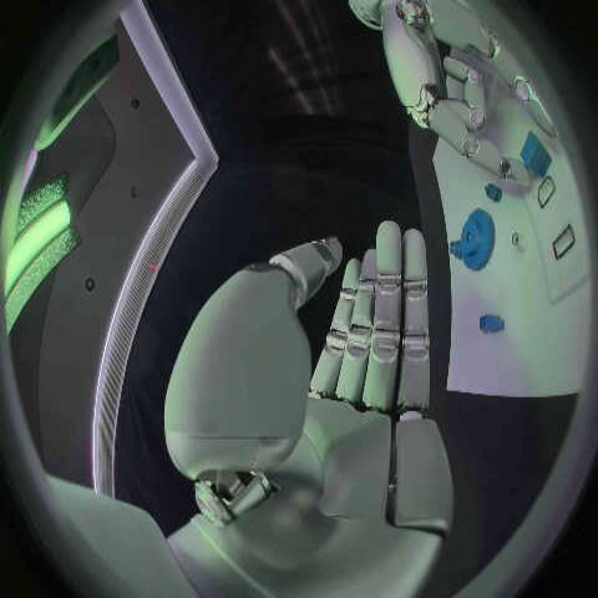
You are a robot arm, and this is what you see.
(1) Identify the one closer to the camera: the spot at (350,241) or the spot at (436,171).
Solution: spot at (436,171)
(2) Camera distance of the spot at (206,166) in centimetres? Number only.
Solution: 162.0
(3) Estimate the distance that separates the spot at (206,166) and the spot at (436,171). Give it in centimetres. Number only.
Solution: 226.7
